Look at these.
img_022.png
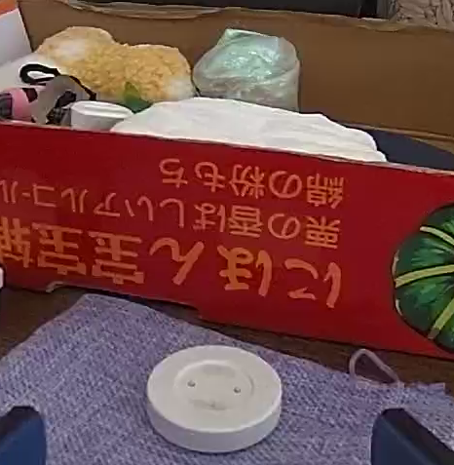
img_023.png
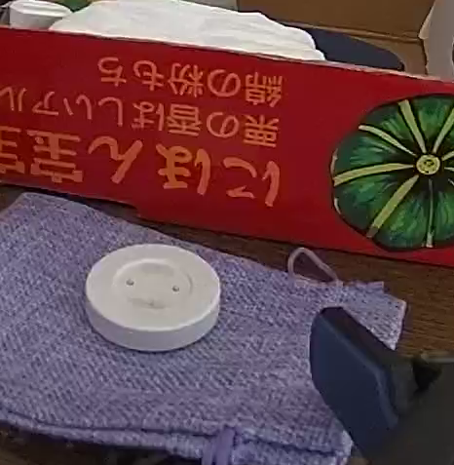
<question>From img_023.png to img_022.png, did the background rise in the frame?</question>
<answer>no</answer>
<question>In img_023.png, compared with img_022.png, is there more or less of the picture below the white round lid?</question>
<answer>more</answer>
